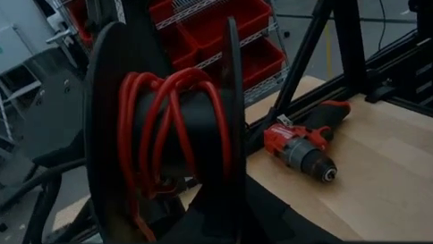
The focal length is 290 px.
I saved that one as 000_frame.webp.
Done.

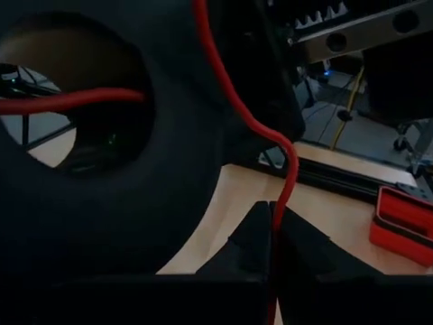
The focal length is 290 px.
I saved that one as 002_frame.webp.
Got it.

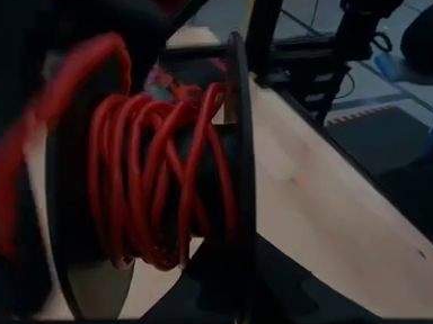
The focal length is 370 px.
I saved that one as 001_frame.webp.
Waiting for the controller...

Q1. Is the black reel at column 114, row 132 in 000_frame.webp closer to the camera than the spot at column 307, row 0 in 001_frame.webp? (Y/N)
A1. Y

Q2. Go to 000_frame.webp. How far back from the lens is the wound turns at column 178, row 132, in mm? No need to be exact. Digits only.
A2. 99

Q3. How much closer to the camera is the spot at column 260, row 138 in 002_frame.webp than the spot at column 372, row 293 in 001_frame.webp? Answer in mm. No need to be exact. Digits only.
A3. 232

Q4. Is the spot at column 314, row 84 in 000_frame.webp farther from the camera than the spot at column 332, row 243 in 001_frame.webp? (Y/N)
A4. Y

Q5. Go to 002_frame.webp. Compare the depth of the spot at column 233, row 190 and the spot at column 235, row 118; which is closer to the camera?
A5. spot at column 235, row 118

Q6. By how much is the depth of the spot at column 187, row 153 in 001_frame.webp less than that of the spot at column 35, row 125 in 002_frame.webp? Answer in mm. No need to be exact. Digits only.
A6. 524

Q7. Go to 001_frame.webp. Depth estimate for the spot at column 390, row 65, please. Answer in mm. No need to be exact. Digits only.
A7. 752

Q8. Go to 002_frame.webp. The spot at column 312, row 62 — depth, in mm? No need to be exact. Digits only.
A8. 102

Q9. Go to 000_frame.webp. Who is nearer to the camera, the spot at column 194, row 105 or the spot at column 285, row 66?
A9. spot at column 194, row 105

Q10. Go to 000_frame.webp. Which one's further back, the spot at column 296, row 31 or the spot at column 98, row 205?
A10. spot at column 296, row 31

